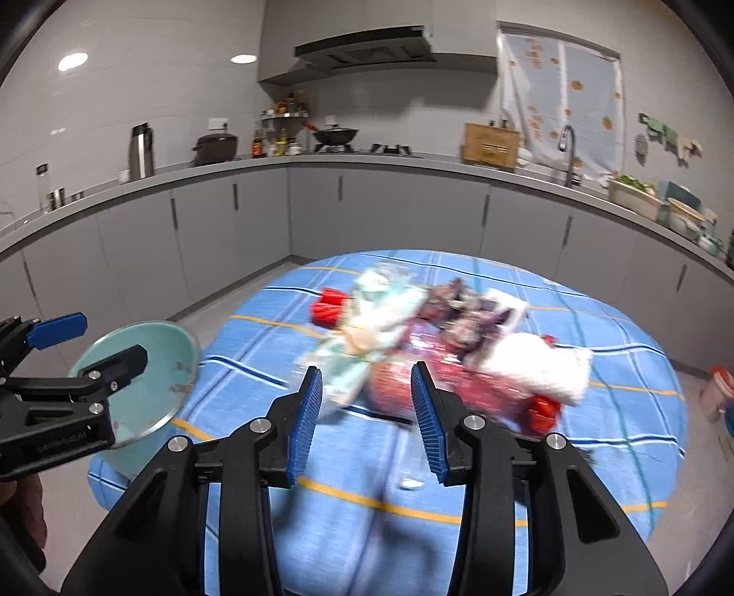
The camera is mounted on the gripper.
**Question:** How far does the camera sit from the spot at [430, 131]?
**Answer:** 1656 mm

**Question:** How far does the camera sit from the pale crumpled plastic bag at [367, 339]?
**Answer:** 215 mm

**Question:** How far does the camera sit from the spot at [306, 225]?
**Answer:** 1798 mm

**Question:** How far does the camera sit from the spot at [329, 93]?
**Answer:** 1824 mm

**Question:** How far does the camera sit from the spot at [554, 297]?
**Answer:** 396 mm

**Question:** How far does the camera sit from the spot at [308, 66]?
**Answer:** 1483 mm

